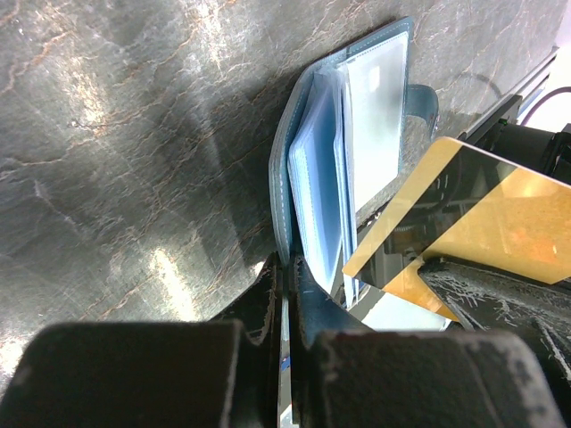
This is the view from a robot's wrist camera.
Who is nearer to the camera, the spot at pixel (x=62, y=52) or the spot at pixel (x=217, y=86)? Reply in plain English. The spot at pixel (x=62, y=52), I think.
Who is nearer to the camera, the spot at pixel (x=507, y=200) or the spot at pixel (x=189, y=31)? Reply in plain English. The spot at pixel (x=507, y=200), I think.
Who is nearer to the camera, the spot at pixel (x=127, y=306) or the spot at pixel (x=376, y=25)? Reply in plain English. The spot at pixel (x=127, y=306), I think.
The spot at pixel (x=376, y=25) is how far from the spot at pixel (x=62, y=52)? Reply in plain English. About 0.15 m.
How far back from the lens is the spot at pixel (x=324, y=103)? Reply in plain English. The depth is 0.13 m.
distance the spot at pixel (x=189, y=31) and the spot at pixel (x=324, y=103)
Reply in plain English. 0.05 m
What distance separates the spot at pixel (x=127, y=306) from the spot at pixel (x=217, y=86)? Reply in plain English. Somewhere around 0.09 m.
